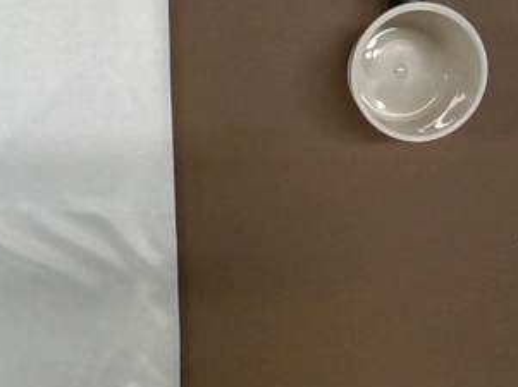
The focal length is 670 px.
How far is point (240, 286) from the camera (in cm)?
59.0
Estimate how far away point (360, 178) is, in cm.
56.7
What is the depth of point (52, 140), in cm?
56.3
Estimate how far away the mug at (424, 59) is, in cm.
51.6
